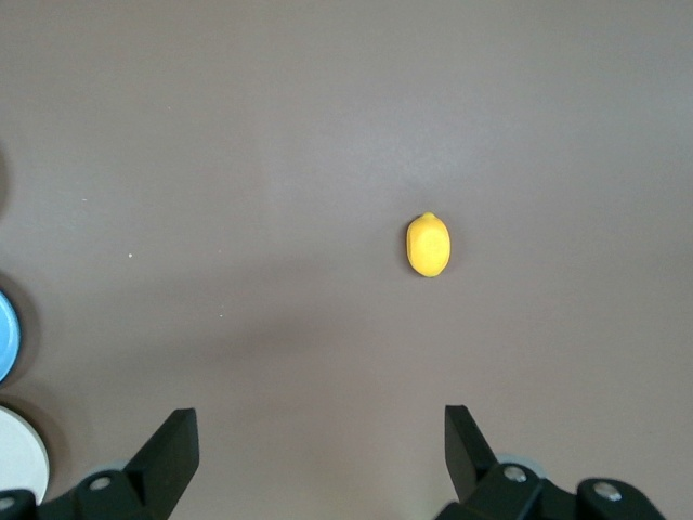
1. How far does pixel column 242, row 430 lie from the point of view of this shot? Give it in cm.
65.7 centimeters
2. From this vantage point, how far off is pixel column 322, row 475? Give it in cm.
67.3 centimeters
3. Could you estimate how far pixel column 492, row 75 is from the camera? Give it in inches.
23.3 inches
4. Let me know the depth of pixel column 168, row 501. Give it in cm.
12.2 centimeters
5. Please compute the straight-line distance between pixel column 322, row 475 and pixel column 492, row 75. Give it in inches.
26.1 inches
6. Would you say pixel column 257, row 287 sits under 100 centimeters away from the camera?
yes
